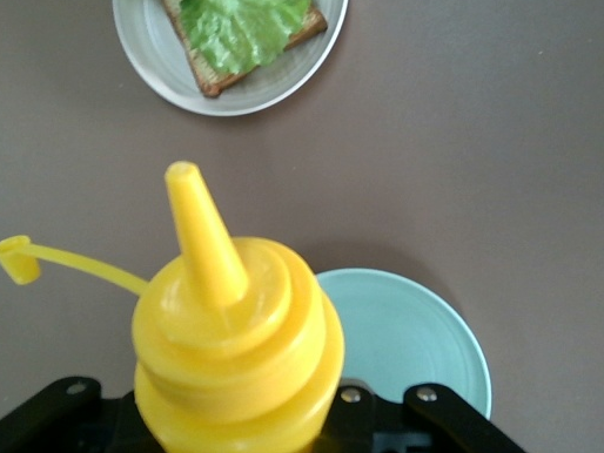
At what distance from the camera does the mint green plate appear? 372 mm
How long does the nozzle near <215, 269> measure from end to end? 31 mm
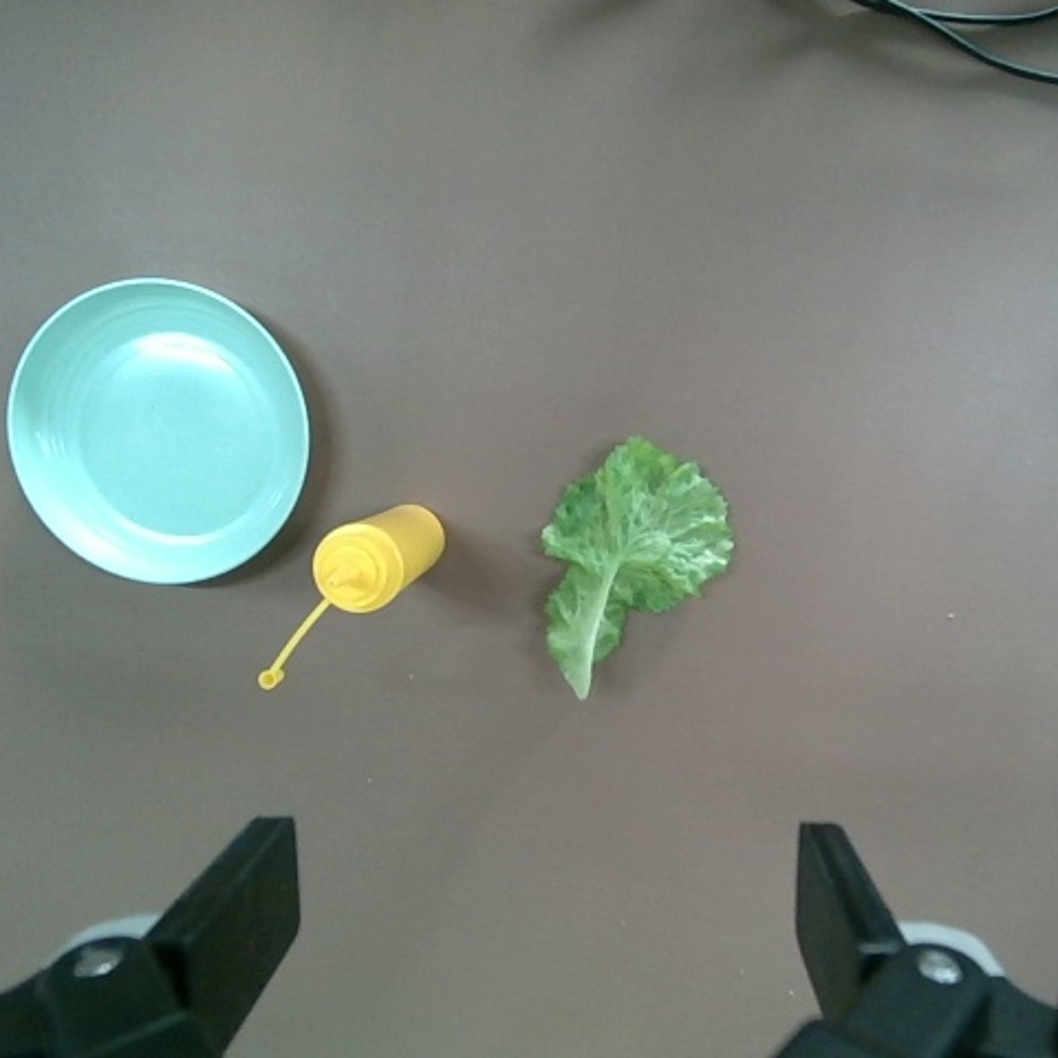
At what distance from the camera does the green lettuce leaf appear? 570 mm
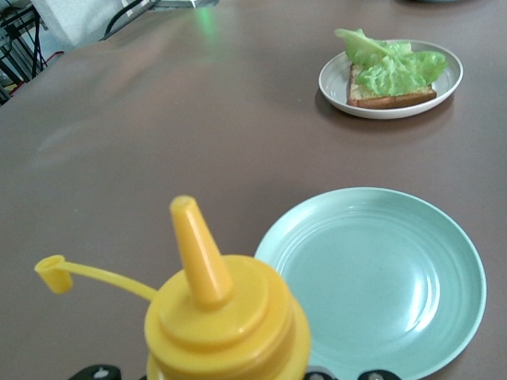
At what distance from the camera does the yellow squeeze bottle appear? 91 mm
